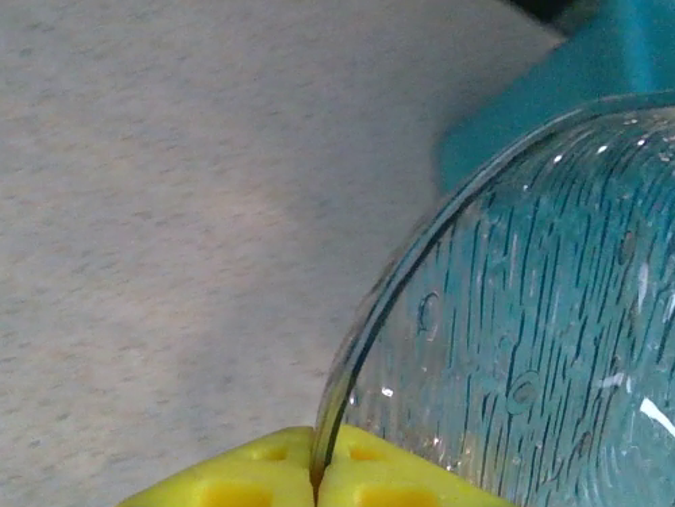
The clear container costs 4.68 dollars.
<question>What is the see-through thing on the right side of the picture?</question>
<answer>A clear textured container</answer>
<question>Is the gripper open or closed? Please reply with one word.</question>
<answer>Closed</answer>
<question>Depth estimate for the spot at 124,438, please. (in centimeters) Answer in JSON.</question>
<answer>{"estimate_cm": 28.7}</answer>
<question>What's the depth of the point at 632,50 in this frame, in centimeters? Answer in JSON.</question>
<answer>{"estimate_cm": 26.5}</answer>
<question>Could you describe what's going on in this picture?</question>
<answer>Two yellow gripper fingers are pinching the rim of a clear, textured container on the right side of the view. A teal object sits behind it and shows through the clear material. The rest of the view is mostly a pale, speckled surface.</answer>
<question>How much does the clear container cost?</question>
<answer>The clear container costs 4.68 dollars.</answer>
